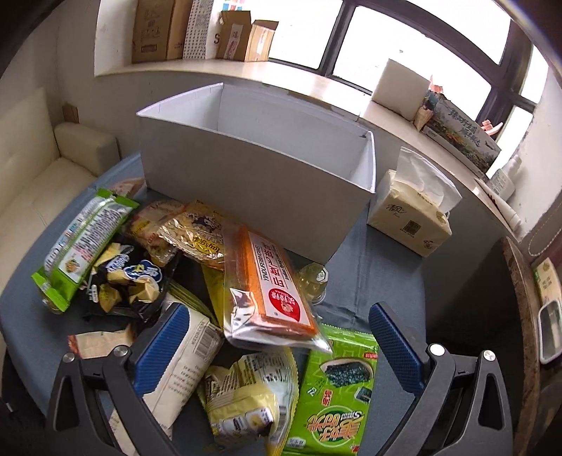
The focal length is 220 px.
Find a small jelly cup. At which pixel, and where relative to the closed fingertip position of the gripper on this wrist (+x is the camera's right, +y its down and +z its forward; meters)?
(312, 280), offset (0.035, 0.002, 0.085)

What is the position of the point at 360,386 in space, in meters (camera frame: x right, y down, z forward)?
(0.079, 0.135, 0.160)

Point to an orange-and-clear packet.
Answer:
(274, 291)

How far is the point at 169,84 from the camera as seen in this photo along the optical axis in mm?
379

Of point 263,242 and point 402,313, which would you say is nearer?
point 263,242

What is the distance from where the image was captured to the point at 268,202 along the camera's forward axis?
0.22m

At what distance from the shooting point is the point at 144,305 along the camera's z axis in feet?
0.50

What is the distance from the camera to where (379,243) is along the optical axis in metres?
0.31

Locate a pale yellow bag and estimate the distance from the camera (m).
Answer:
(245, 396), 0.107 m

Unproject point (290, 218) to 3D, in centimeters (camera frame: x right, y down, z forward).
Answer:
(1.4, -2.6, 22.9)

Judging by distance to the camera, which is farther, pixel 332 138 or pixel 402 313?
pixel 332 138

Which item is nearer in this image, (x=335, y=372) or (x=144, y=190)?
(x=335, y=372)

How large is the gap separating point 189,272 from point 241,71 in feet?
1.59

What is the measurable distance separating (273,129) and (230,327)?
0.35 meters

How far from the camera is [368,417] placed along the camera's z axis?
15.6cm

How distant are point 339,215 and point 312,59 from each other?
0.88m

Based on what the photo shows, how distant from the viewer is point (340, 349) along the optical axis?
186mm

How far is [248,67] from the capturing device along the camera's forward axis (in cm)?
46.6

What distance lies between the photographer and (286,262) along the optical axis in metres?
0.21

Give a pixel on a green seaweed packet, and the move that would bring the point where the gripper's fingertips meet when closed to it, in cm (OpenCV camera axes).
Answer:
(337,400), offset (5.4, 10.7, 2.4)

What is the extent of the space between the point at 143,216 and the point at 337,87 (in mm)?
659
